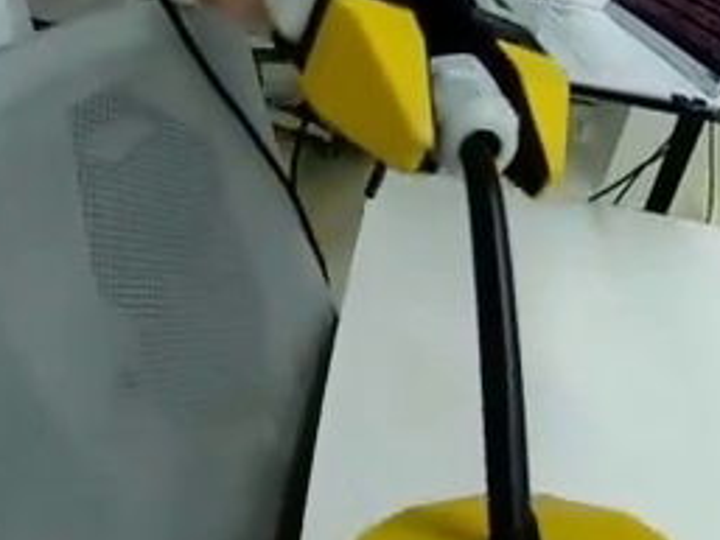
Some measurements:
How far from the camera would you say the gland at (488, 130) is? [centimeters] 12.0 cm
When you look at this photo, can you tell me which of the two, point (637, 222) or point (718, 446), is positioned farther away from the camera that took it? Point (637, 222)
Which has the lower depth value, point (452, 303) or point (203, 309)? Point (203, 309)
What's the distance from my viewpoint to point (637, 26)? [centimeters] 66.0 cm
